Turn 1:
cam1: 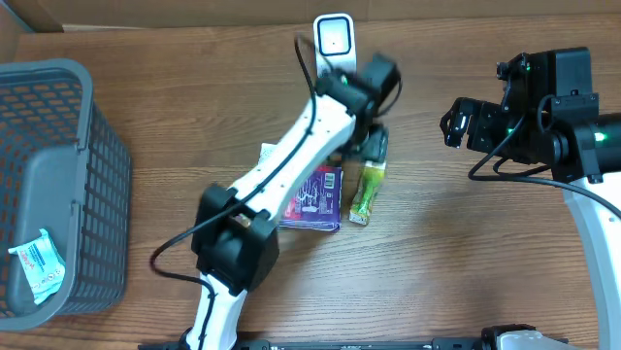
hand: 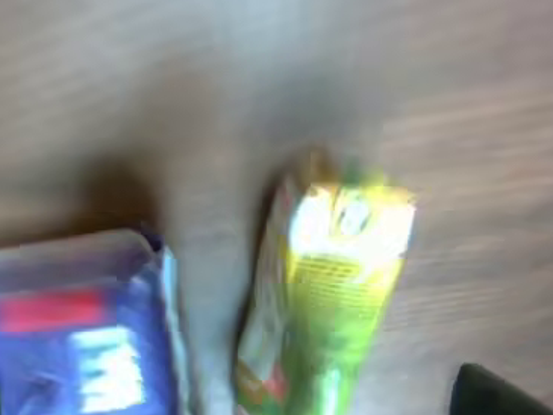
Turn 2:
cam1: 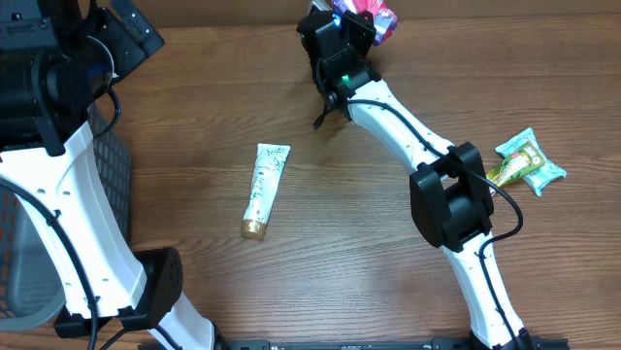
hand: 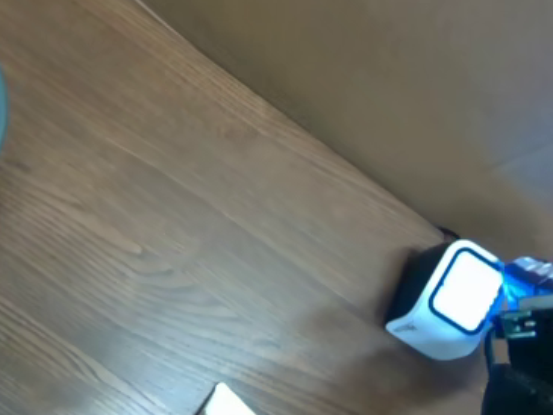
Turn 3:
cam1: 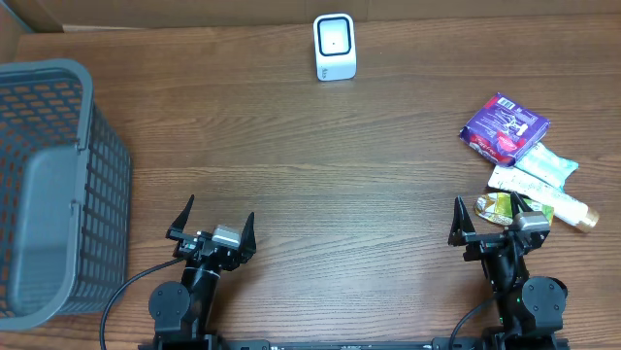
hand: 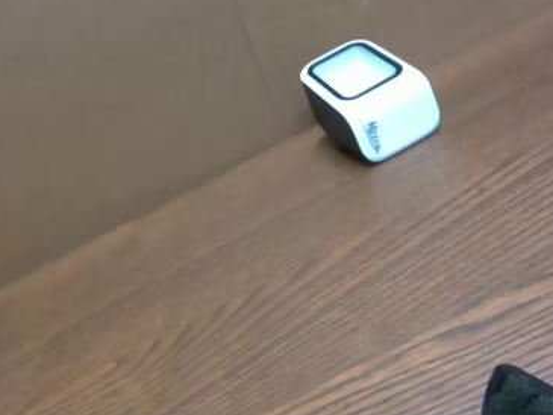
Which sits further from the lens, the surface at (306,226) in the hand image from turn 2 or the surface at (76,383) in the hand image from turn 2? I'd go with the surface at (306,226) in the hand image from turn 2.
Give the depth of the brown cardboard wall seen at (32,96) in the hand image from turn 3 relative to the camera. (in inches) 21.5 inches.
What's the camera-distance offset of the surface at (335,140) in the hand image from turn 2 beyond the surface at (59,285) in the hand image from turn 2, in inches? 7.0 inches farther.
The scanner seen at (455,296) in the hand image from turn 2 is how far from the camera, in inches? Maybe 22.6 inches.
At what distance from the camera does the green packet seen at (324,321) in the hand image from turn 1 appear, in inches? Maybe 6.7 inches.
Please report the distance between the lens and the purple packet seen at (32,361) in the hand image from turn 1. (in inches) I'd estimate 6.4 inches.
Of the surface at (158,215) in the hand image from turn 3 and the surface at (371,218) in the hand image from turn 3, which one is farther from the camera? The surface at (158,215) in the hand image from turn 3 is farther.
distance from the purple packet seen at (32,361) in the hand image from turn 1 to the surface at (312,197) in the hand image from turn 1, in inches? My estimate is 4.4 inches.
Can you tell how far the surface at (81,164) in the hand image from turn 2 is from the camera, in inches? 20.7 inches.
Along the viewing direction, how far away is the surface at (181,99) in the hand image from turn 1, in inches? Its depth is about 7.8 inches.
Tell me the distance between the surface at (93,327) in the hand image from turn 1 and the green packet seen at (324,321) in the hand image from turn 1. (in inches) Around 3.1 inches.
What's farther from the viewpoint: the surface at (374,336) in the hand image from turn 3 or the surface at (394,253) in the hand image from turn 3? The surface at (394,253) in the hand image from turn 3, by depth.
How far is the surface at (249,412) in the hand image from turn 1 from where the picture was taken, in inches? That's 7.8 inches.
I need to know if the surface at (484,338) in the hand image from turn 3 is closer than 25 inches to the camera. yep
